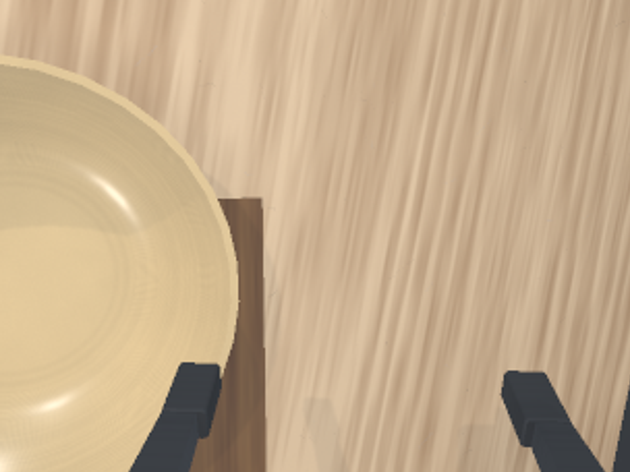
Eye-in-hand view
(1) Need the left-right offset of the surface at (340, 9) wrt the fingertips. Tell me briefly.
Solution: Around 0.4 centimeters left.
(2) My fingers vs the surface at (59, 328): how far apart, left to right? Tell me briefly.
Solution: 11.8 centimeters left, roughly.
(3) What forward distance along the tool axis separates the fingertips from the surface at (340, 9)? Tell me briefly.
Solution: 14.1 centimeters or so.
